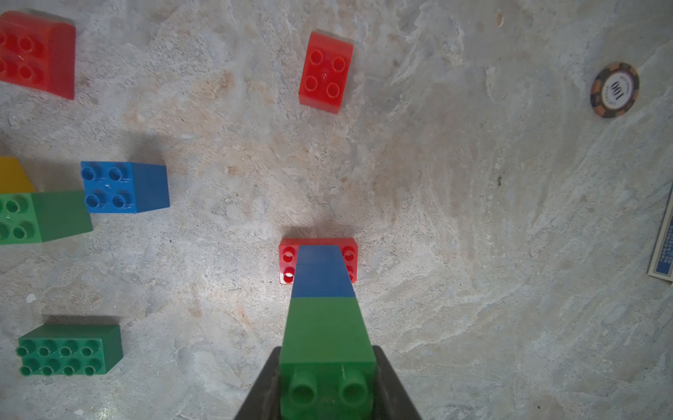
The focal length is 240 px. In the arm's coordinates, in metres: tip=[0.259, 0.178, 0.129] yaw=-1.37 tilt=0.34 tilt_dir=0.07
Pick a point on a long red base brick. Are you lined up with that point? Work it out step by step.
Long red base brick: at (287, 261)
Spot straight below the gripper: (329, 353)
Error right in the picture ≈ -0.028 m
Error up in the picture ≈ 0.006 m
Picture right, in the arm's axes = (cos(yaw), sin(yaw)) = (cos(-1.37), sin(-1.37)) = (0.199, -0.980)
Picture up, in the arm's axes = (-sin(yaw), cos(yaw)) = (0.980, 0.199)
Move = error right × picture right + error up × picture up = -0.028 × (0.199, -0.980) + 0.006 × (0.980, 0.199) = (0.000, 0.029) m
Goal = tip + move = (0.259, 0.178) + (0.000, 0.029) = (0.259, 0.207) m
Distance to move = √(0.000² + 0.029²) = 0.029 m
Lined up (within 0.02 m)? 0.029 ≥ 0.02, so no
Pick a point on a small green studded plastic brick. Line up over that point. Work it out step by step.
Small green studded plastic brick: at (327, 335)
Spot straight below the gripper: (329, 353)
Error right in the picture ≈ -0.001 m
Error up in the picture ≈ 0.014 m
Picture right, in the arm's axes = (cos(yaw), sin(yaw)) = (cos(-1.37), sin(-1.37)) = (0.199, -0.980)
Picture up, in the arm's axes = (-sin(yaw), cos(yaw)) = (0.980, 0.199)
Move = error right × picture right + error up × picture up = -0.001 × (0.199, -0.980) + 0.014 × (0.980, 0.199) = (0.014, 0.004) m
Goal = tip + move = (0.259, 0.178) + (0.014, 0.004) = (0.273, 0.182) m
Distance to move = √(0.014² + 0.004²) = 0.015 m
Lined up to begin with (within 0.02 m)? 0.015 < 0.02, so yes
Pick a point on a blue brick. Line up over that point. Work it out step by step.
Blue brick: at (321, 276)
Spot straight below the gripper: (329, 353)
Error right in the picture ≈ -0.002 m
Error up in the picture ≈ 0.016 m
Picture right, in the arm's axes = (cos(yaw), sin(yaw)) = (cos(-1.37), sin(-1.37)) = (0.199, -0.980)
Picture up, in the arm's axes = (-sin(yaw), cos(yaw)) = (0.980, 0.199)
Move = error right × picture right + error up × picture up = -0.002 × (0.199, -0.980) + 0.016 × (0.980, 0.199) = (0.015, 0.005) m
Goal = tip + move = (0.259, 0.178) + (0.015, 0.005) = (0.274, 0.183) m
Distance to move = √(0.015² + 0.005²) = 0.016 m
Lined up to begin with (within 0.02 m)? 0.016 < 0.02, so yes
